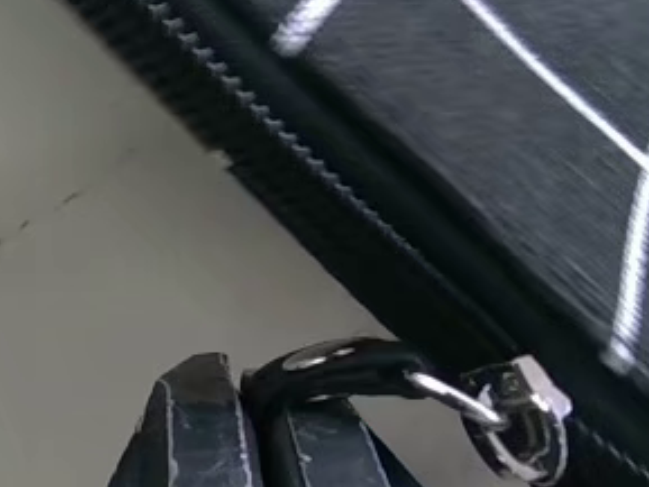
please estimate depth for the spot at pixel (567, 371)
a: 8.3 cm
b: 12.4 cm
a: 8.3 cm
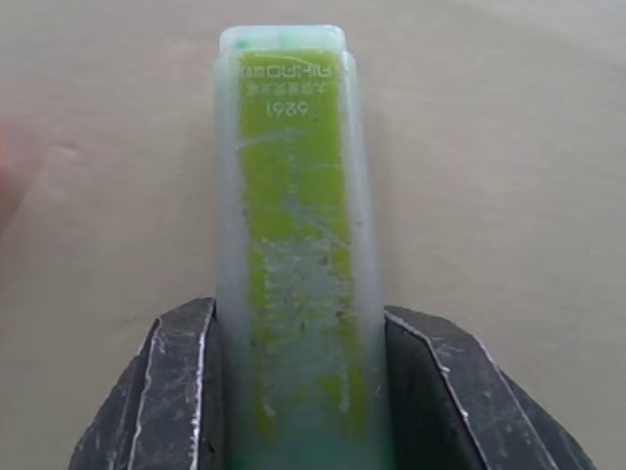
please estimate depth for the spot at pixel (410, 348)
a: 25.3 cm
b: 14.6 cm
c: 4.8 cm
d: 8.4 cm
d: 8.4 cm
